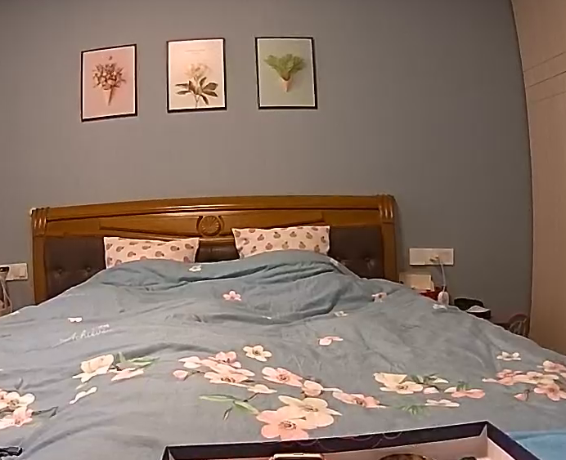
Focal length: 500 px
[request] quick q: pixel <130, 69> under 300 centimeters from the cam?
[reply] yes
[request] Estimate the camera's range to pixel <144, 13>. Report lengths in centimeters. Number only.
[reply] 243.4
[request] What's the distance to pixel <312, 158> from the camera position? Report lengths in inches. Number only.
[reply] 98.8
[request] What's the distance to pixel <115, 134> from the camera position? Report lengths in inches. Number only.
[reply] 95.3
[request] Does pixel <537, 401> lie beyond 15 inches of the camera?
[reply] yes
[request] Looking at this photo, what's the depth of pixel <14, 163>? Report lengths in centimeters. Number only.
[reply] 236.7
